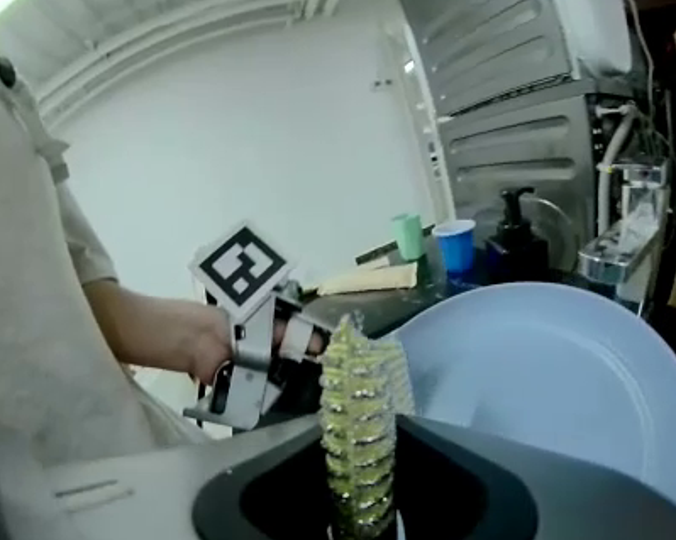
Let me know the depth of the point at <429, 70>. 65.7cm.
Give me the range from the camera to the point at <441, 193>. 240.8cm.
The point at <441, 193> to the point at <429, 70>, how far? 191.6cm.
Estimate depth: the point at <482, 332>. 18.6cm.
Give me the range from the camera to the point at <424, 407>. 20.5cm.
